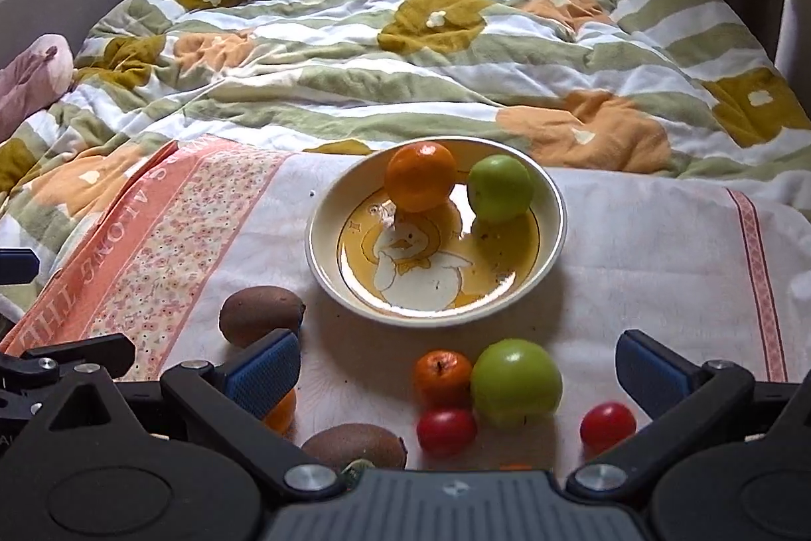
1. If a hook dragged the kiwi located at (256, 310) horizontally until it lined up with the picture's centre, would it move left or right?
Right.
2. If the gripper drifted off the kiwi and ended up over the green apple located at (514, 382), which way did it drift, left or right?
Right.
